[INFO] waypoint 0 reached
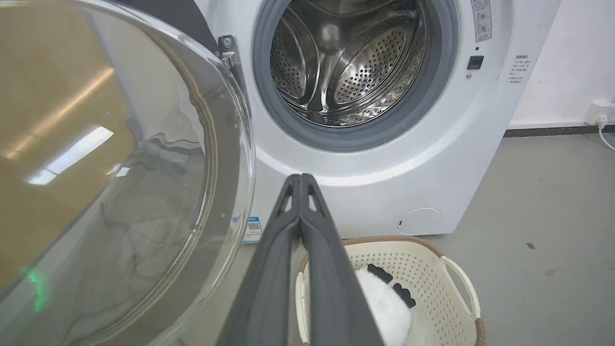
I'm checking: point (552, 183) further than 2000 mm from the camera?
No
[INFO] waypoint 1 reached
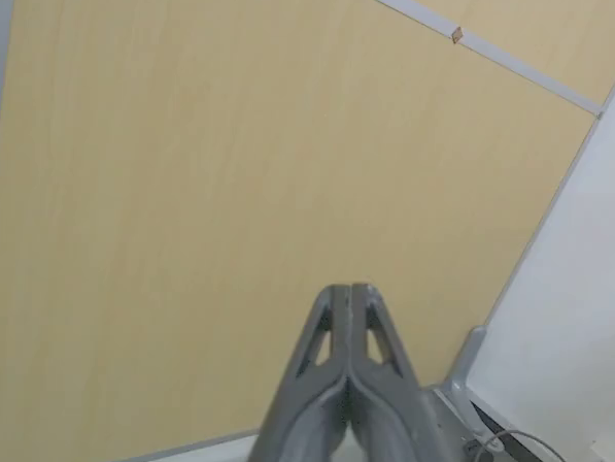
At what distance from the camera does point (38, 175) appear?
Roughly 509 mm
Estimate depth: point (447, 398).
Roughly 1172 mm
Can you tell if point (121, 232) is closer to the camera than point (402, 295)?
Yes
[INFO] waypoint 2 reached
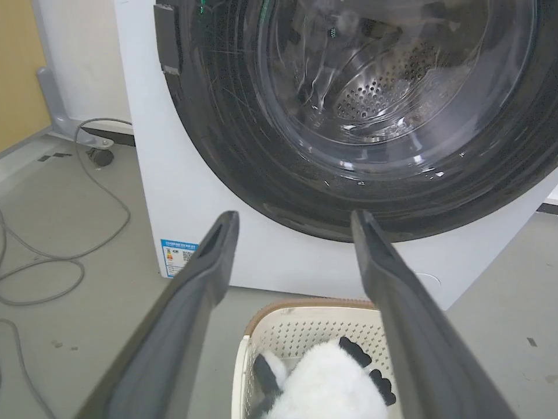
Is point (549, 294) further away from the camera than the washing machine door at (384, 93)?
Yes
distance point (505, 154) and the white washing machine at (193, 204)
Roughly 445 mm
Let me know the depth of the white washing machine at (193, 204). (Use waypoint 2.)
Roughly 454 mm
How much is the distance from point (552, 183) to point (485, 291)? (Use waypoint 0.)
Roughly 569 mm
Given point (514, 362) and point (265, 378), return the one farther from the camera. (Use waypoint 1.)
Point (514, 362)
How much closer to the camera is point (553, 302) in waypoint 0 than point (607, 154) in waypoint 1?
509 mm
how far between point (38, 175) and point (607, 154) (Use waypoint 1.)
Roughly 1023 mm
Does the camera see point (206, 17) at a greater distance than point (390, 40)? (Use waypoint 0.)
No
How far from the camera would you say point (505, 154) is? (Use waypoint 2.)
Roughly 339 mm
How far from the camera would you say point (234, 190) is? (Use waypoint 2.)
Roughly 393 mm
